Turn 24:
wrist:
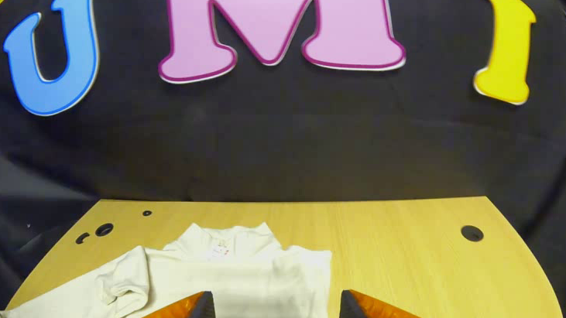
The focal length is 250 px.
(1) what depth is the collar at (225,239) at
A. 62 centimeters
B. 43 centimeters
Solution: B. 43 centimeters
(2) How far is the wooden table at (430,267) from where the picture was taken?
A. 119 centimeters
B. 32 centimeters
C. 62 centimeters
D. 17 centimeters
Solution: B. 32 centimeters
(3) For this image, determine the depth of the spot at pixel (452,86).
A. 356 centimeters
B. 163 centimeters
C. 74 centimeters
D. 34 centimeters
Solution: D. 34 centimeters
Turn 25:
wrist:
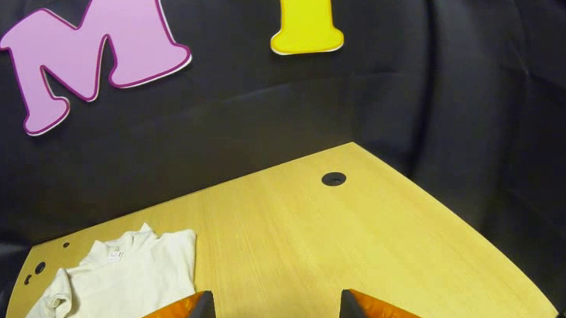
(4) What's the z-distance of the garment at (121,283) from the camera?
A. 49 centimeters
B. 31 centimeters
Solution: B. 31 centimeters
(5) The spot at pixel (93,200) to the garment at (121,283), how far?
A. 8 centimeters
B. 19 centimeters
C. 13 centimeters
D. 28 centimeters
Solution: D. 28 centimeters
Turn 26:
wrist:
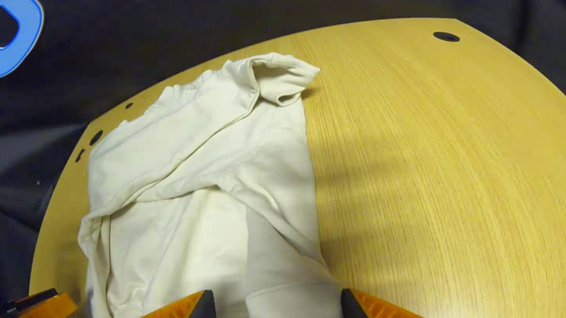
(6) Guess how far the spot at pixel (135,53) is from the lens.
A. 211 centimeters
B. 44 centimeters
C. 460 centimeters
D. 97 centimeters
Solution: B. 44 centimeters
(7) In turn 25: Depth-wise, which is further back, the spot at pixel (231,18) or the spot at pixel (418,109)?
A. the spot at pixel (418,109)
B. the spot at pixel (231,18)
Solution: A. the spot at pixel (418,109)
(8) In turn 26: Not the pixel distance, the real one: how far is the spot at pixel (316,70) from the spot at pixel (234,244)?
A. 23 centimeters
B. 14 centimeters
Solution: A. 23 centimeters
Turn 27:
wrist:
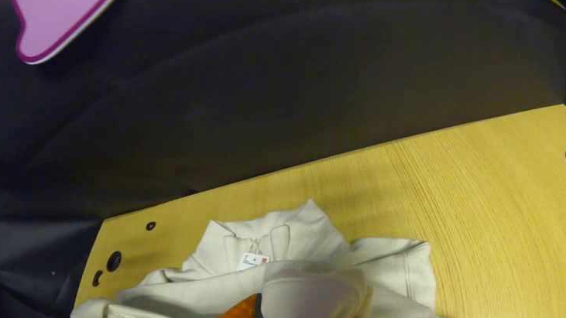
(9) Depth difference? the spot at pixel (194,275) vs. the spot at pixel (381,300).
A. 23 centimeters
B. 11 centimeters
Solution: B. 11 centimeters
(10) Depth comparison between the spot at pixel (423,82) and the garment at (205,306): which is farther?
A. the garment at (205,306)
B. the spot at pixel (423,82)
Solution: B. the spot at pixel (423,82)
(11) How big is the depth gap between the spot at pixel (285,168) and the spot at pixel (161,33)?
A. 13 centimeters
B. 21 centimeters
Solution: B. 21 centimeters
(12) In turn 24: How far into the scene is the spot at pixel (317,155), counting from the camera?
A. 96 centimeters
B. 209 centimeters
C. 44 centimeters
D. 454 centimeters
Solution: C. 44 centimeters
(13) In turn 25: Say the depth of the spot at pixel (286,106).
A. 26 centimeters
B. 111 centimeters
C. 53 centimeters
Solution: C. 53 centimeters
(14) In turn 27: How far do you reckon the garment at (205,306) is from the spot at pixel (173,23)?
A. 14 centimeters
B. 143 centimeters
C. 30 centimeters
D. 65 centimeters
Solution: C. 30 centimeters
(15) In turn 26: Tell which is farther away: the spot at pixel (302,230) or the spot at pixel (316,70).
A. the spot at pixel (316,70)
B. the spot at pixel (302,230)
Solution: A. the spot at pixel (316,70)
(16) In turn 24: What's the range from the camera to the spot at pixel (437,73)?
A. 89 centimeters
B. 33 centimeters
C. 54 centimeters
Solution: B. 33 centimeters
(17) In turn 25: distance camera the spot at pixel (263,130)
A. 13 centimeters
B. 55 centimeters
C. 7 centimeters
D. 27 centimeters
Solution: B. 55 centimeters
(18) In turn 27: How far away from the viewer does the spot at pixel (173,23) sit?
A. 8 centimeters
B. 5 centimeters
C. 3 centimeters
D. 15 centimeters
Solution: D. 15 centimeters
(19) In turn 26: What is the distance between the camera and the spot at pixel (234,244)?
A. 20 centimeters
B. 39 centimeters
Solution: A. 20 centimeters
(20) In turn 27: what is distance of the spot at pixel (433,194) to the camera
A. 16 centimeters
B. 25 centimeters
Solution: B. 25 centimeters
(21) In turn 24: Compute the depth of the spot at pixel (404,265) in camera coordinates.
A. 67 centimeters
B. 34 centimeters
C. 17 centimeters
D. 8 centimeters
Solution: B. 34 centimeters
